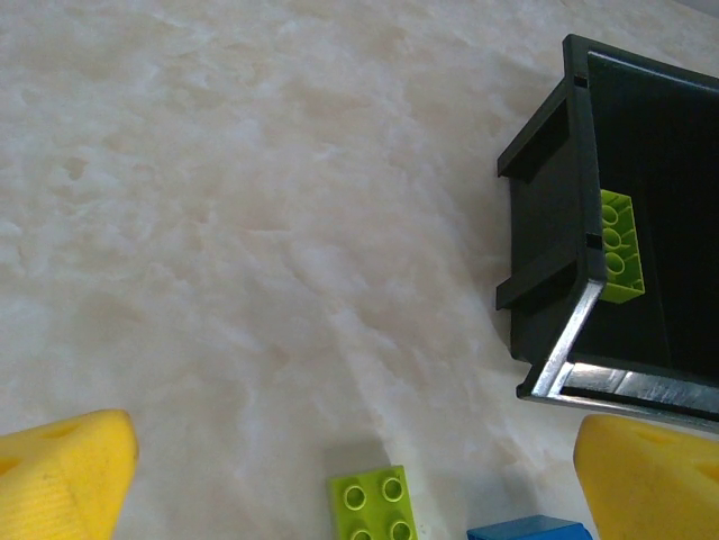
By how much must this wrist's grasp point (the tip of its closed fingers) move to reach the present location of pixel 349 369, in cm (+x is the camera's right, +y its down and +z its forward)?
(-0.2, 1.3, 12.5)

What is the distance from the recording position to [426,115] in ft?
0.963

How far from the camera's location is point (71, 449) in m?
0.074

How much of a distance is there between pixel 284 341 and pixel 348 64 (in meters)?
0.195

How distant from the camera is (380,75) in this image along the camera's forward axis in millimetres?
300

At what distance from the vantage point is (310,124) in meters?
0.272

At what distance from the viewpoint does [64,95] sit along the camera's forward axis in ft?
0.813

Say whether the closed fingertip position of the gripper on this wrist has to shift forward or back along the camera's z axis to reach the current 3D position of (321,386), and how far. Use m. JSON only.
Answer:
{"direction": "forward", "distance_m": 0.119}

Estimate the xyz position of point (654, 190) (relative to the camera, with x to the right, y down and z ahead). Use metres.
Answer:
(0.206, -0.057, 0.298)

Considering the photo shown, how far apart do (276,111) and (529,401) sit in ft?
0.724

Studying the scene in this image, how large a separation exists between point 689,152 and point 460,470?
24.1 cm

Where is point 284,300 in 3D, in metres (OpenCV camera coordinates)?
(-0.034, 0.014, 0.226)

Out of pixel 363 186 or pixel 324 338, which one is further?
pixel 363 186

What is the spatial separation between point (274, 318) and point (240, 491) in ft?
0.257

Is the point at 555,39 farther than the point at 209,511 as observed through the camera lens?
Yes

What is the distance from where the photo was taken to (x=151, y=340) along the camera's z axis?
206mm

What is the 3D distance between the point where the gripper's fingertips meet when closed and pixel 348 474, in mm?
120

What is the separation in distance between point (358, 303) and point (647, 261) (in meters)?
0.192

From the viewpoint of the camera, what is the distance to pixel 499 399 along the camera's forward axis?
22.7 centimetres

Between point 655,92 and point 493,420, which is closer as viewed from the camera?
point 493,420

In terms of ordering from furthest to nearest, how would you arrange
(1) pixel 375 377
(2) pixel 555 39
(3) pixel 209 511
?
(2) pixel 555 39, (1) pixel 375 377, (3) pixel 209 511

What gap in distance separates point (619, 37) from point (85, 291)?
0.441 metres

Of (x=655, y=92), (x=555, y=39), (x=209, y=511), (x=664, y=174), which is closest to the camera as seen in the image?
(x=209, y=511)

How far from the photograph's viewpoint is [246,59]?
0.283 metres

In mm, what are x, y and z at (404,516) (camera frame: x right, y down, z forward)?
(21, 98, 177)

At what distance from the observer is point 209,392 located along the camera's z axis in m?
0.202

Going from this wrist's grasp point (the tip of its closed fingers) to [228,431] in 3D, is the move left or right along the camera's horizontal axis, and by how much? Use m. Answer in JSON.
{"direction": "left", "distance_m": 0.056}
